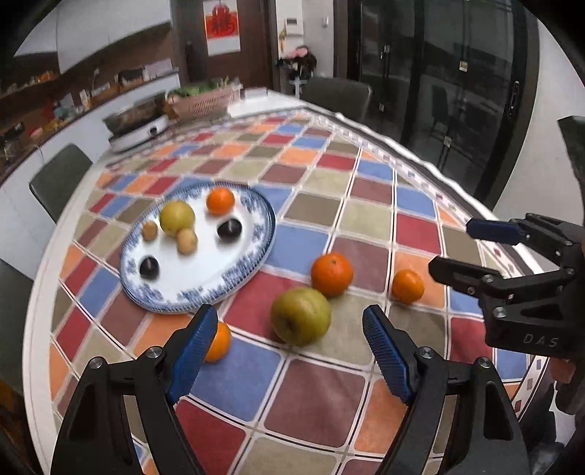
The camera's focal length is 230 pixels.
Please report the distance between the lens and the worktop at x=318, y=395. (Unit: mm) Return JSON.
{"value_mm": 156}
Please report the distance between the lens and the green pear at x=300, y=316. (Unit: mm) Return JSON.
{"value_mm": 160}
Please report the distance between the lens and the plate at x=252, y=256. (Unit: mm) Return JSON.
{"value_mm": 239}
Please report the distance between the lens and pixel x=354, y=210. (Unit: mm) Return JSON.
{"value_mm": 303}
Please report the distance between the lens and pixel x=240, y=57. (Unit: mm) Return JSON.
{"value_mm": 1638}
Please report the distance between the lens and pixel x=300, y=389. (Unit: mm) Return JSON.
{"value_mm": 160}
